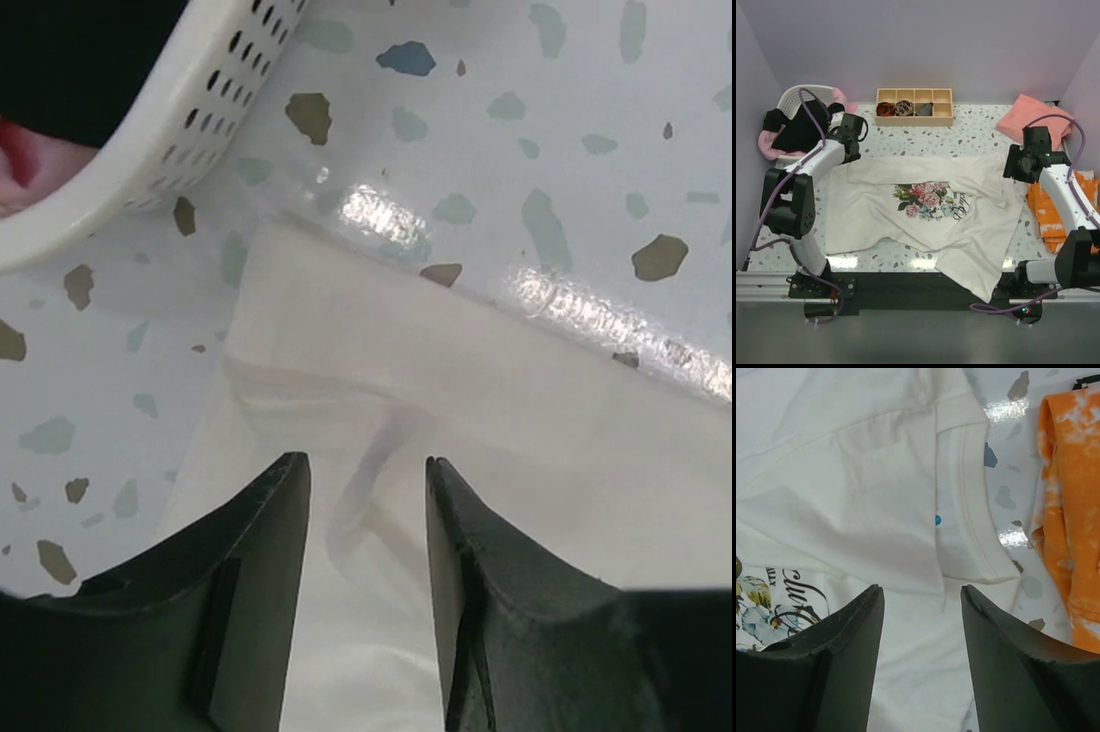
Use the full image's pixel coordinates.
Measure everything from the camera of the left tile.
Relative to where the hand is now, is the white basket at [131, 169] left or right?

I'm going with left.

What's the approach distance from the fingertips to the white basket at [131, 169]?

Around 3.9 centimeters forward.

